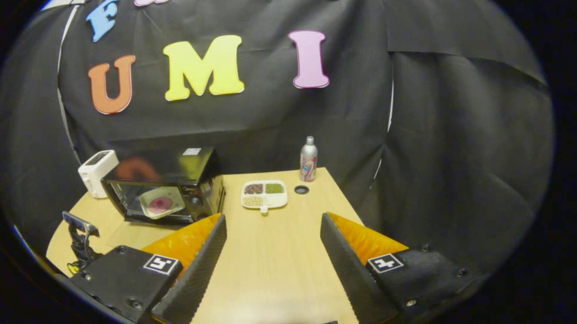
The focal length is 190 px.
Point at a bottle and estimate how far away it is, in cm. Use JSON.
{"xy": [309, 152], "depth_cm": 66.7}
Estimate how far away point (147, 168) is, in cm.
46.3
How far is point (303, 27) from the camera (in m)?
0.69
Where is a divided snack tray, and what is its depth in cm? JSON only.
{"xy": [264, 193], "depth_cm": 62.7}
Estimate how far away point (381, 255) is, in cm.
7.6
